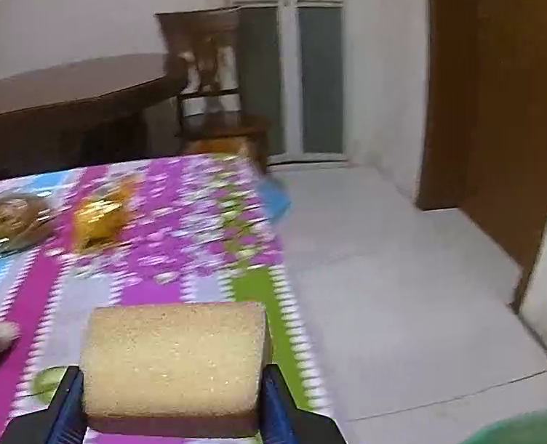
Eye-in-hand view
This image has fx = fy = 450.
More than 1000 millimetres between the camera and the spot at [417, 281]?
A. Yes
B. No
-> A.
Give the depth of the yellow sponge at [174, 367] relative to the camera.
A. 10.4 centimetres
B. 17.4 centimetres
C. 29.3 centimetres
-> A.
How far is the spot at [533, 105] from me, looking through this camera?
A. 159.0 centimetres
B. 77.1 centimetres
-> A.
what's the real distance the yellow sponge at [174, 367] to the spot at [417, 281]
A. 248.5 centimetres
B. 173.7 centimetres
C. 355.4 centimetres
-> B.
